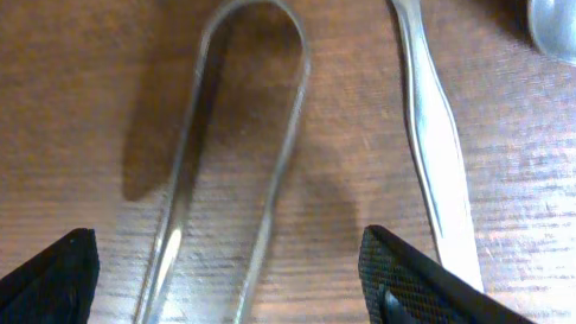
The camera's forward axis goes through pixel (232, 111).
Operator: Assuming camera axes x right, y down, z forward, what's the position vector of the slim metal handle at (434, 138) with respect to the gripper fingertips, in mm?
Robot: (51, -27, 0)
